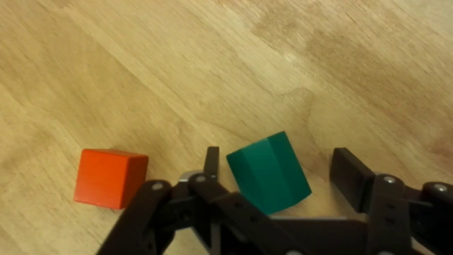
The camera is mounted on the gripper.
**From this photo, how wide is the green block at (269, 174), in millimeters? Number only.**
36

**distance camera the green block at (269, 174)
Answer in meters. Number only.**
0.137

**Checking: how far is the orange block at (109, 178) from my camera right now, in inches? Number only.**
6.3

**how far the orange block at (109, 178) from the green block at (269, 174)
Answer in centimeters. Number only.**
9.8

